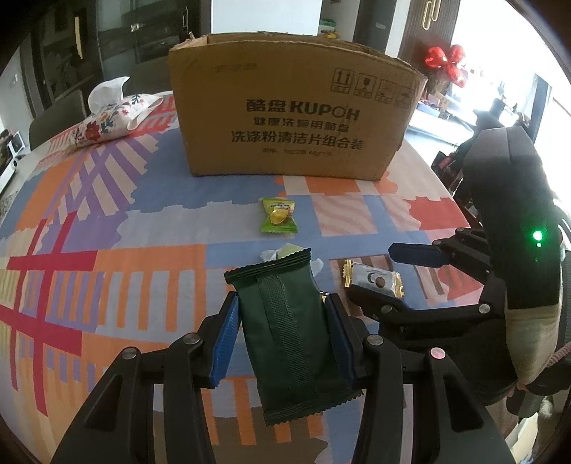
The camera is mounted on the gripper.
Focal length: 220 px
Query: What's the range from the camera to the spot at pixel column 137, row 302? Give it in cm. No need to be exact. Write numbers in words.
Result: fifteen centimetres
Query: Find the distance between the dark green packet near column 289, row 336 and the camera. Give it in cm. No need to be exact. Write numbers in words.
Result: eleven centimetres
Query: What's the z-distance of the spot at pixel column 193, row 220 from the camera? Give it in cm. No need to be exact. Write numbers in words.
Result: twenty centimetres
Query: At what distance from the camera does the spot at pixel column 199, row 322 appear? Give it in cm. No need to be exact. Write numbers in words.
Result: fifteen centimetres
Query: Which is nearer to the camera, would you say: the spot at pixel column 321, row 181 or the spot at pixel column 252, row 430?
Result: the spot at pixel column 252, row 430
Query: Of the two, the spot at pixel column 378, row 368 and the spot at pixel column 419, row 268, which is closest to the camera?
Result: the spot at pixel column 378, row 368
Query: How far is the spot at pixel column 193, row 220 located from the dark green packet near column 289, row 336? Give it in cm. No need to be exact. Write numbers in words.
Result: fifteen centimetres
